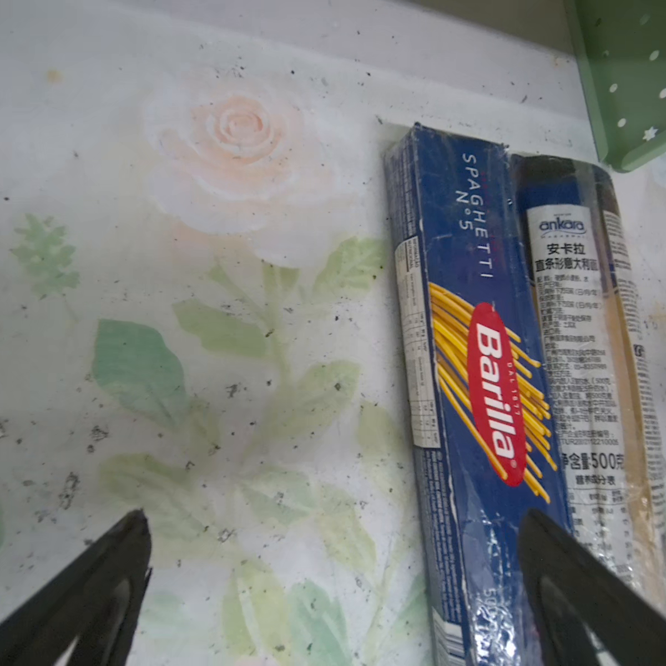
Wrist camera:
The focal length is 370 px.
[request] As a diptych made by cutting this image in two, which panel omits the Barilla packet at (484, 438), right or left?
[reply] Left
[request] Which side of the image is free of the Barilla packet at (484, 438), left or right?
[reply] Left
